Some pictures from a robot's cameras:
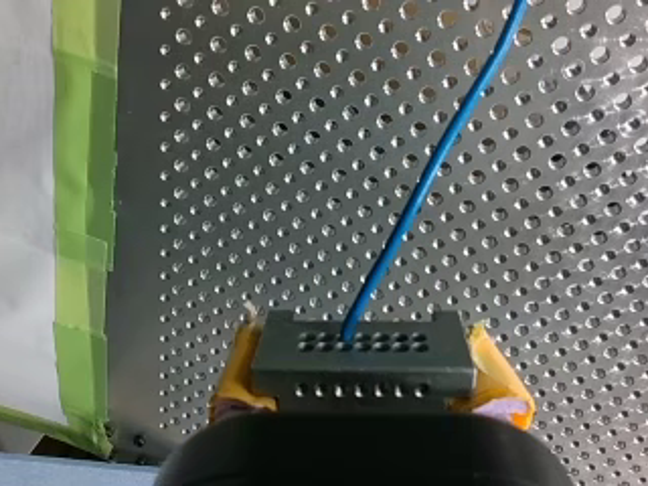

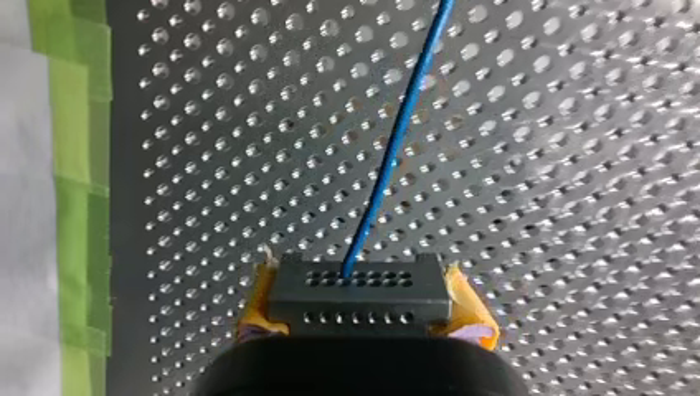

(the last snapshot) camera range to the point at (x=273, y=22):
28.5 cm.
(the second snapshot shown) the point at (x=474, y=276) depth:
33.4 cm.
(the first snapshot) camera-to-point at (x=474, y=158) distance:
35.1 cm.
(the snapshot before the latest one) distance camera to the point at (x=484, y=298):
39.8 cm.
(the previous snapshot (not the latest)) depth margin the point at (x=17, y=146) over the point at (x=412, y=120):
7.1 cm.
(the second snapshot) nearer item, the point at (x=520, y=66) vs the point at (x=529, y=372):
The point at (x=520, y=66).
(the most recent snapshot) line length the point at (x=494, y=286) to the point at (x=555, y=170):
8.7 cm.
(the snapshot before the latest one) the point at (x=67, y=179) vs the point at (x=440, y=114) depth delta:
7.2 cm.
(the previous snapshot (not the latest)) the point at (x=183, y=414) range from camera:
51.9 cm.
